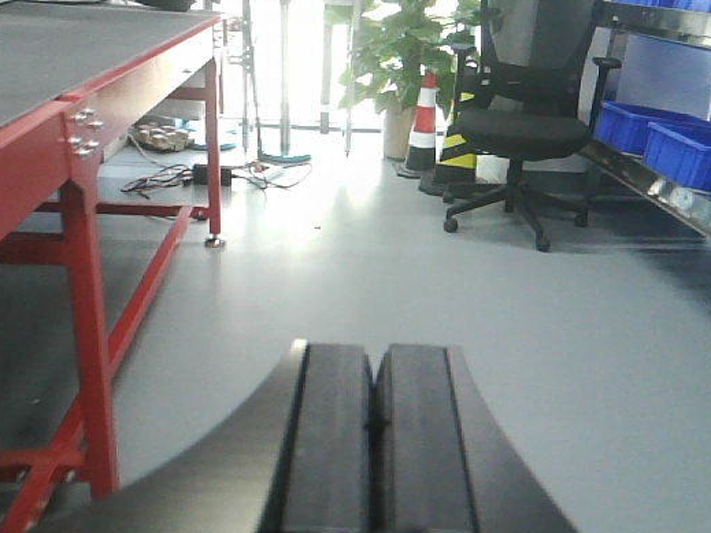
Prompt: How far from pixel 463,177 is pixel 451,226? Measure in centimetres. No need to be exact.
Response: 52 centimetres.

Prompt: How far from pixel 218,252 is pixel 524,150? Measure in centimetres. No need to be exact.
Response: 116 centimetres.

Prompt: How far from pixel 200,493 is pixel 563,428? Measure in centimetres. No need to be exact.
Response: 162 centimetres.

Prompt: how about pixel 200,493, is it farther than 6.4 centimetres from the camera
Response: Yes.

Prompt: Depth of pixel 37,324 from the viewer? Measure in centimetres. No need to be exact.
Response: 186 centimetres.

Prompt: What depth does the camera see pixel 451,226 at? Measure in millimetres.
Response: 2701 millimetres.

